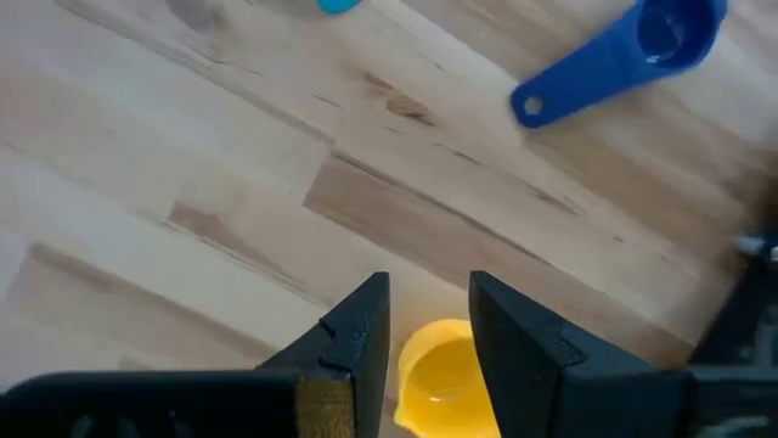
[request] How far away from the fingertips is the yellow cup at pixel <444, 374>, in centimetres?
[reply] 18.0 centimetres
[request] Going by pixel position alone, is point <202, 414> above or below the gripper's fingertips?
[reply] below
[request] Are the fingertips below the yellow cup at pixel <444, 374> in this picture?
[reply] no
